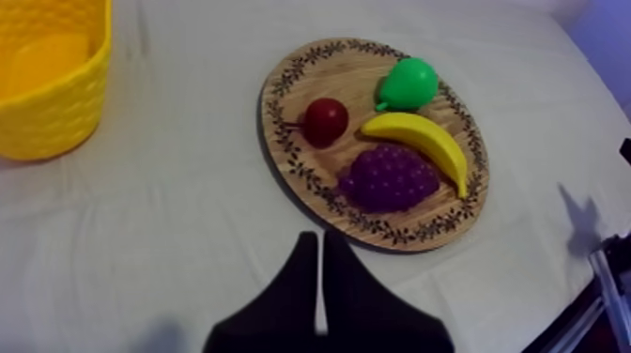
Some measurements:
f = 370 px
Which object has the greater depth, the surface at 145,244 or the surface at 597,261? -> The surface at 597,261
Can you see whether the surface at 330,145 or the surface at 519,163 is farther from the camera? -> The surface at 519,163
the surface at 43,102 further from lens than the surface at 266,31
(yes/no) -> No
